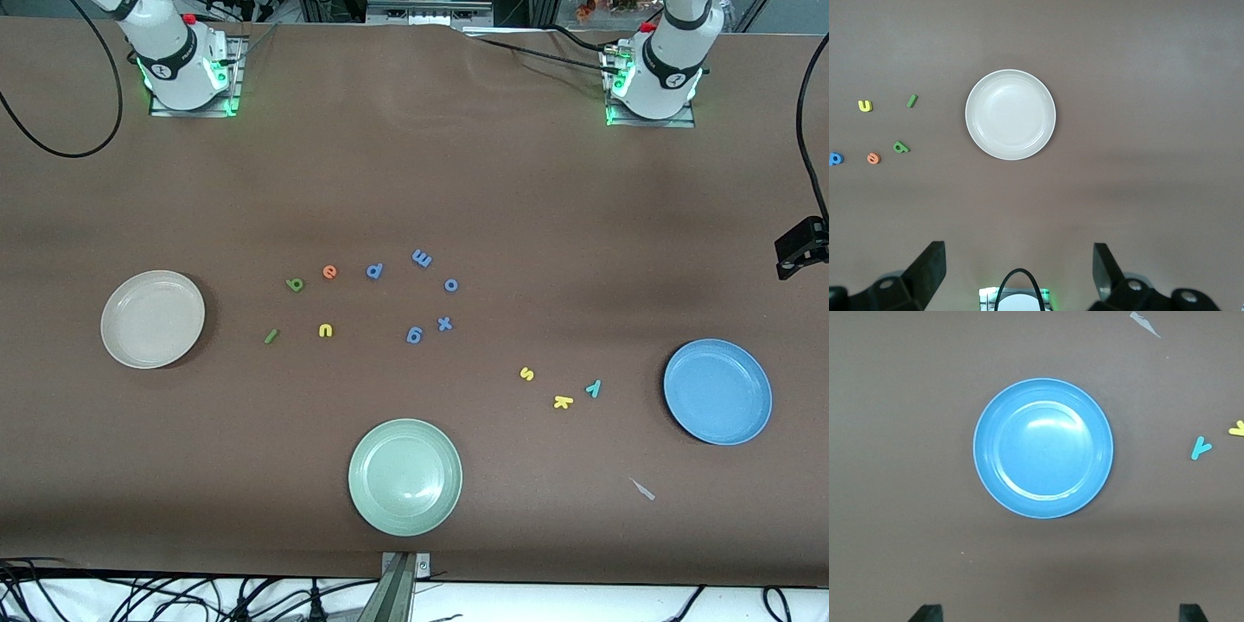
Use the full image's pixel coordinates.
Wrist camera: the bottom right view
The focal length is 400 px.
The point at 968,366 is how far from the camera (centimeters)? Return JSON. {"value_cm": 60.1}
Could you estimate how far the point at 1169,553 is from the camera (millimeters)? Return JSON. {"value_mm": 565}
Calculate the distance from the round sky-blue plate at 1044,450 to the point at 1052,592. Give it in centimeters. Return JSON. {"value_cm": 21.3}
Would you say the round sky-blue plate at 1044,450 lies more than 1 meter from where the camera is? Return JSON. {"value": false}
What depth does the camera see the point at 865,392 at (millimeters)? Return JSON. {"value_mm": 631}
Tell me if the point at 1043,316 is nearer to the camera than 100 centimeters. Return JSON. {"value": true}
